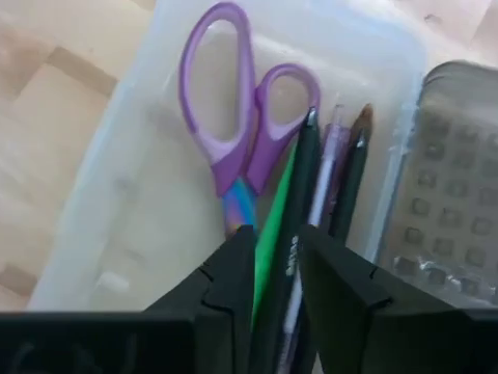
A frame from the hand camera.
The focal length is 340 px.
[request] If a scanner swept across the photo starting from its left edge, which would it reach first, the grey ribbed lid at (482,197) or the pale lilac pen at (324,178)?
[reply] the pale lilac pen
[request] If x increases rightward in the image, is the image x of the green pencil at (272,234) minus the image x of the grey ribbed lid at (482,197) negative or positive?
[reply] negative
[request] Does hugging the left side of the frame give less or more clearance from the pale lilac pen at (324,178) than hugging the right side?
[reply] more
